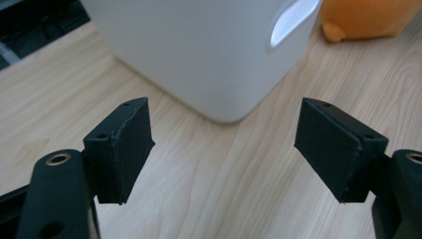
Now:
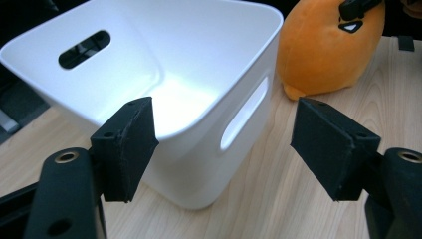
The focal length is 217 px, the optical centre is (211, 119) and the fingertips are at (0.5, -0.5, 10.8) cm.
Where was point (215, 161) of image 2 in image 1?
[263, 56]
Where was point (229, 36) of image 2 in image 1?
out of view
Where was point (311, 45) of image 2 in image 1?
out of view
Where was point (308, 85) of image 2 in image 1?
[351, 23]
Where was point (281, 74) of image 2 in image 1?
[324, 9]
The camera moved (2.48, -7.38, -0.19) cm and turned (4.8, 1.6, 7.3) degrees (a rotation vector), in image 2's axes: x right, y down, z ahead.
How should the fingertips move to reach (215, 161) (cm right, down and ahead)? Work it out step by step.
Same point in image 1: (263, 56)
Lens distortion: small
Without the rotation = (263, 56) rotated by (-4.8, -1.6, -7.3) degrees = (249, 70)
Parallax in y = 70 - 161 = -91 px
Pixels from centre = 70 - 119 = -49 px
Depth = (focal length × move down - pixels from centre × move ahead) / parallax = (217 × (-7.38) - (-49) × (-0.19)) / (-91) = (-1601.46 - 9.31) / (-91) = -1610.77 / (-91) = 17.7 cm
Right of the camera = (x - centre x) × depth / focal length = (215 - 211) × 17.7 / 217 = 0.3 cm
Down from the camera = (y - centre y) × depth / focal length = (161 - 119) × 17.7 / 217 = 3.4 cm
From the fingertips = (right, down, depth) - fingertips = (0.3, 3.4, 17.7) - (0.5, -0.5, 10.8) = (-0.2, 3.9, 6.9) cm
Between the fingers? no
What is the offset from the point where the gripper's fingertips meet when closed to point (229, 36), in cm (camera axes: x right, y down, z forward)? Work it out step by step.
Same point in image 1: out of view, so can't triangulate
Estimated depth ≈ 25.9 cm
Right of the camera = (x - centre x) × depth / focal length = (229 - 211) × 25.9 / 217 = 2.1 cm
Down from the camera = (y - centre y) × depth / focal length = (36 - 119) × 25.9 / 217 = -9.9 cm
From the fingertips = (right, down, depth) - fingertips = (2.1, -9.9, 25.9) - (0.5, -0.5, 10.8) = (1.6, -9.4, 15.1) cm
Between the fingers? no
